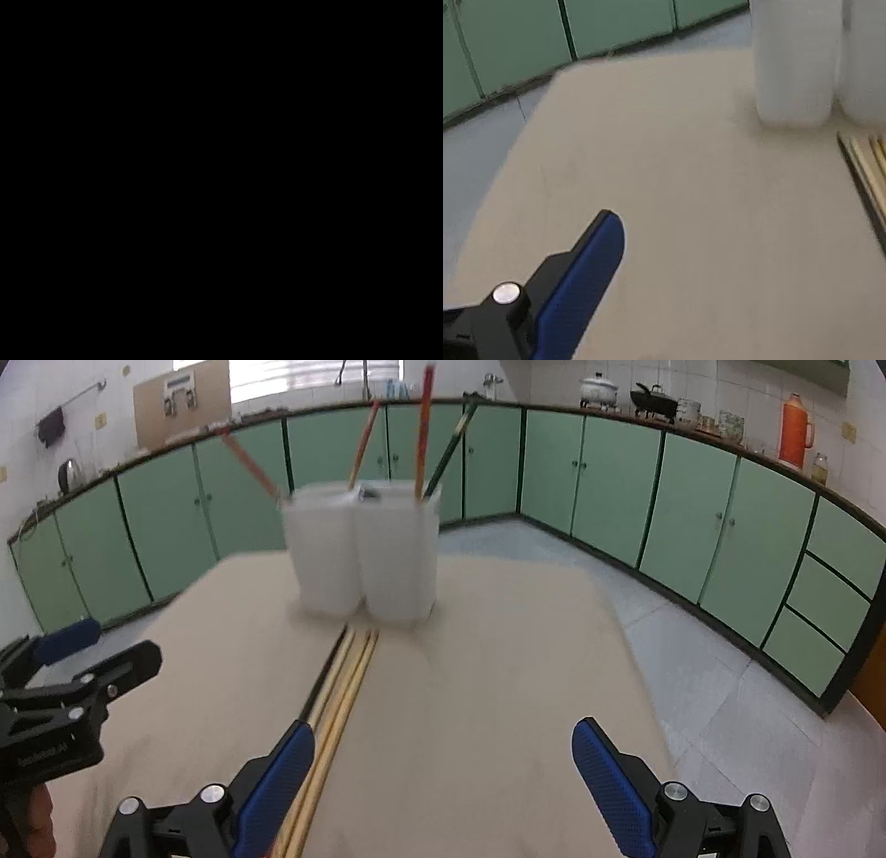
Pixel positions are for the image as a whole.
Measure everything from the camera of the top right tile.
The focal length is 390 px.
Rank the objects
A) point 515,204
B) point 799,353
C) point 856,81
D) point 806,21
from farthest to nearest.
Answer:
point 515,204 > point 856,81 > point 806,21 > point 799,353

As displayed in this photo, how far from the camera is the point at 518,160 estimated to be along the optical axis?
0.341m

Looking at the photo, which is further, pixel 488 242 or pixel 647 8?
pixel 647 8

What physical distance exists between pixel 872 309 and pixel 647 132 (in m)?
0.230

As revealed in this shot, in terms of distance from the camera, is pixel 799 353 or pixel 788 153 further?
pixel 788 153

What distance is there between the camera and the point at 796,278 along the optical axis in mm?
209

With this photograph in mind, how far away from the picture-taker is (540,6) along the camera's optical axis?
1353mm

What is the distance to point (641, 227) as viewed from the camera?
0.860 feet

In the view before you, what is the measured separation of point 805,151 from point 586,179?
175 mm

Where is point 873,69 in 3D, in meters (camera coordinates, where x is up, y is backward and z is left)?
(0.084, -0.259, -0.161)

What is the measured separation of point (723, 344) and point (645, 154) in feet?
0.560

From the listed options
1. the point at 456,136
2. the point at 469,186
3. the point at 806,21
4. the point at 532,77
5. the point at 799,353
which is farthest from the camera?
the point at 532,77

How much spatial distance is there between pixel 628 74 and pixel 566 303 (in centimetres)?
36.7

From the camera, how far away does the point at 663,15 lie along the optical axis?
1.600 m

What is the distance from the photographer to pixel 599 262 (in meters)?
0.109

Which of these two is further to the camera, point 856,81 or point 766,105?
point 766,105

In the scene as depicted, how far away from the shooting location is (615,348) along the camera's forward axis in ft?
0.660

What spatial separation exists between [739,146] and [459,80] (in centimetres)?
142.7

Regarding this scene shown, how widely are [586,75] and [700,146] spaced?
0.660ft

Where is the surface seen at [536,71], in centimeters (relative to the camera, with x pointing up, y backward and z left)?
(42.0, -150.9, 55.0)

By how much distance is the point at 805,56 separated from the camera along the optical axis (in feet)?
0.855

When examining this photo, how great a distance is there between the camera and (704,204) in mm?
266

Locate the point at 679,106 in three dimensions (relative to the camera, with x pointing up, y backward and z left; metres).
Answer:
(0.069, -0.360, -0.013)
